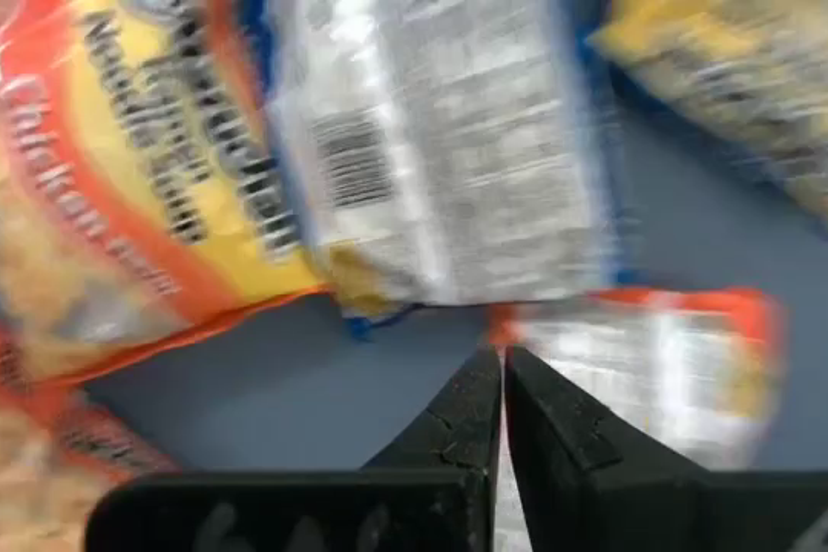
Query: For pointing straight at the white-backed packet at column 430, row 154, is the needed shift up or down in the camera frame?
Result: up
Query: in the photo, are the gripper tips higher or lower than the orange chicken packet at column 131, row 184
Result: lower
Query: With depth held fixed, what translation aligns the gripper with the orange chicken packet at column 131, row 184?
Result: 11.3 cm to the left / 3.1 cm up
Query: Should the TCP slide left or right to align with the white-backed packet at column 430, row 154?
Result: left
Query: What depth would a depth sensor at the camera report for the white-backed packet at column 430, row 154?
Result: 16.0 cm
